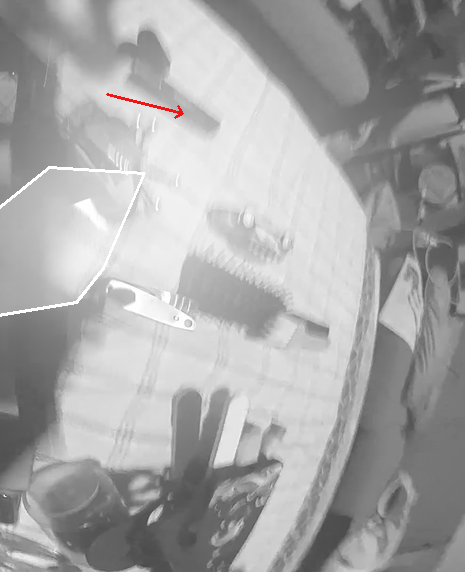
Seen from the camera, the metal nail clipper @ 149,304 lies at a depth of 14.3cm.
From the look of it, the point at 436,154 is 121.4cm from the camera.
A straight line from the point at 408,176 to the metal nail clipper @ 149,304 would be 163.7cm long.
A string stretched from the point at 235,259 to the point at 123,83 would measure 13.7cm.
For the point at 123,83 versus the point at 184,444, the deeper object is the point at 184,444.
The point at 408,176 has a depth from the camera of 129.1cm.
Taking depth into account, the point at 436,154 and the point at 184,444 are 178.2cm apart.
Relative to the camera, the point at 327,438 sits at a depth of 31.3cm.
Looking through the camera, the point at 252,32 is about 49.3cm away.
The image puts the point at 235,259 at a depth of 19.8cm.
